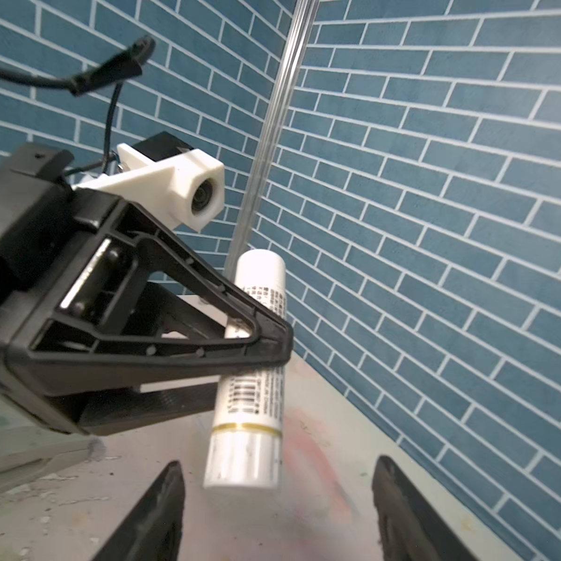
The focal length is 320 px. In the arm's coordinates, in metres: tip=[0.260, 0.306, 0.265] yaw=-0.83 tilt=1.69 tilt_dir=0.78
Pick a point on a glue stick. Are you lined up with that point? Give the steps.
Glue stick: at (250, 403)
Going straight down, the gripper lands at: (268, 480)
Offset right in the image: about -0.010 m
Offset up in the image: about 0.016 m
Image right, in the arm's axes = (cos(yaw), sin(yaw)) = (cos(-0.83), sin(-0.83)) = (0.675, -0.738)
Image up, in the arm's axes = (-sin(yaw), cos(yaw)) = (0.738, 0.675)
Move = offset right * image right + offset up * image up = -0.010 * (0.675, -0.738) + 0.016 * (0.738, 0.675) = (0.005, 0.018) m
New position = tip + move = (0.260, 0.306) + (0.005, 0.018) = (0.265, 0.324) m
Length of the move = sqrt(0.005^2 + 0.018^2) = 0.019 m
Lined up (within 0.02 m)? 0.019 < 0.02, so yes
